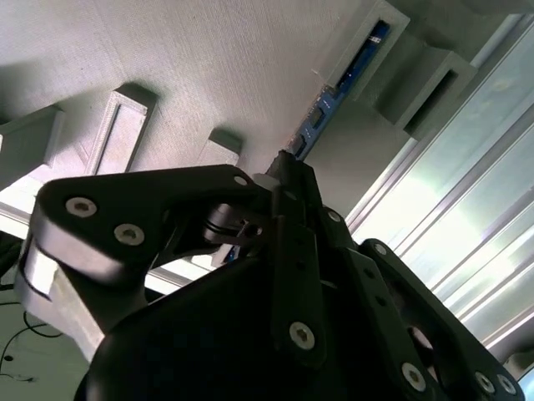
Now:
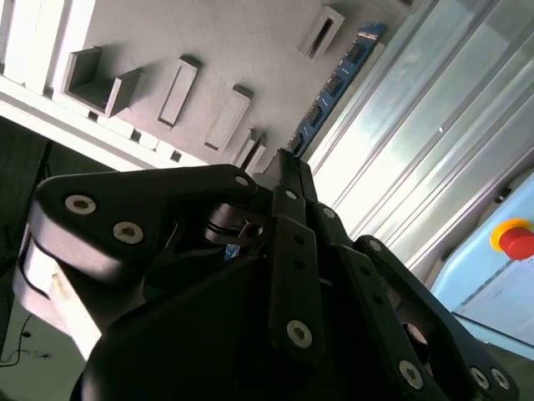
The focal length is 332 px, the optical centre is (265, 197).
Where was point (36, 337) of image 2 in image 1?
[18, 361]
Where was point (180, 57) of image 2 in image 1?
[120, 87]
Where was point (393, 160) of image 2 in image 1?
[454, 232]
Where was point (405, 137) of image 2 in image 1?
[475, 201]
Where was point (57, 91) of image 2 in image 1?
out of view
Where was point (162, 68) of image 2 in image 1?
[91, 104]
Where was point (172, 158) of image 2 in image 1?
hidden
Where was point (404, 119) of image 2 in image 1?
[477, 175]
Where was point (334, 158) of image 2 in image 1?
[366, 230]
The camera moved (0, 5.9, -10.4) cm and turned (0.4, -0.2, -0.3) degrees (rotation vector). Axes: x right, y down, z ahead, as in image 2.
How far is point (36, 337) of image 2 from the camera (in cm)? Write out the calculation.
Same point in image 1: (18, 361)
Lens distortion: small
With the camera's turn undone = (18, 361) rotated by (-0.4, 0.2, 0.3) degrees = (18, 362)
Shift in y = 362 - 337 = 25 px
Pixels from centre = 362 - 197 = 165 px
Depth = (focal length * move down - pixels from centre * move ahead) / shift = (332 * 5.9 - 165 * (-10.4)) / 25 = (1958.8 - (-1716)) / 25 = 3674.8 / 25 = 147.0 cm
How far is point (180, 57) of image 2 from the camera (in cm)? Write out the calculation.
Same point in image 1: (120, 87)
Lens distortion: small
With the camera's turn undone = (120, 87) rotated by (-0.4, 0.2, 0.3) degrees = (122, 89)
Shift in x = 122 - 180 = -58 px
Pixels from centre = 122 - 265 = -143 px
Depth = (focal length * move right - pixels from centre * move ahead) / shift = (332 * 0 - (-143) * (-10.4)) / (-58) = (0 - 1487.2) / (-58) = -1487.2 / (-58) = 25.6 cm
